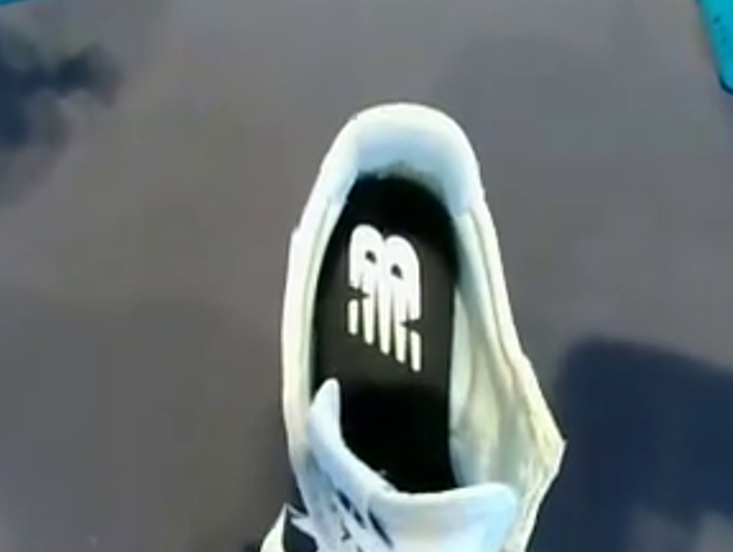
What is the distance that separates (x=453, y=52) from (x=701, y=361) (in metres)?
0.239

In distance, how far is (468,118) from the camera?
0.302m

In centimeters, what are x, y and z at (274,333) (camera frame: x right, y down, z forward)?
(-4.5, 2.7, 25.8)

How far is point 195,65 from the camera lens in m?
0.306

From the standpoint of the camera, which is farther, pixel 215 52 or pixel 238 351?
pixel 215 52

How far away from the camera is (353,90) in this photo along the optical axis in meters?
0.304

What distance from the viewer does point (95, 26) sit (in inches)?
12.49

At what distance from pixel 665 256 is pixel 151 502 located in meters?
0.312

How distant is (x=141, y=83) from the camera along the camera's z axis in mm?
301

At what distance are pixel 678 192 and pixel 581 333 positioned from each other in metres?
0.125

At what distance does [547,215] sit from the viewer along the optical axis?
11.26 inches

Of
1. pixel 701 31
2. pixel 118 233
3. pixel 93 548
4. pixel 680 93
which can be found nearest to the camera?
pixel 93 548

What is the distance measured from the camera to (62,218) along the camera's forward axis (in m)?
0.272

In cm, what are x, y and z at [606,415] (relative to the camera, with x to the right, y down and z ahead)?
(12.6, 6.9, 25.4)

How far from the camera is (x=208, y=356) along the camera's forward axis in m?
0.252

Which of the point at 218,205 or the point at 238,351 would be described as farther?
the point at 218,205

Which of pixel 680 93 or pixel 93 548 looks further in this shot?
pixel 680 93

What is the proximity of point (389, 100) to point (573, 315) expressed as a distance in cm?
15.9

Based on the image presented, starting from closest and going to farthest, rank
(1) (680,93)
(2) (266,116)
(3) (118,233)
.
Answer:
(3) (118,233) < (2) (266,116) < (1) (680,93)

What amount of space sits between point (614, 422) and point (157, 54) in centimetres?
34.8

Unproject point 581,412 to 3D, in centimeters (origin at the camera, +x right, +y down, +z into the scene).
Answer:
(11.0, 6.7, 25.4)

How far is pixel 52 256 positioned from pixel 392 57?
228 mm

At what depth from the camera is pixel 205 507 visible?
23.0 cm
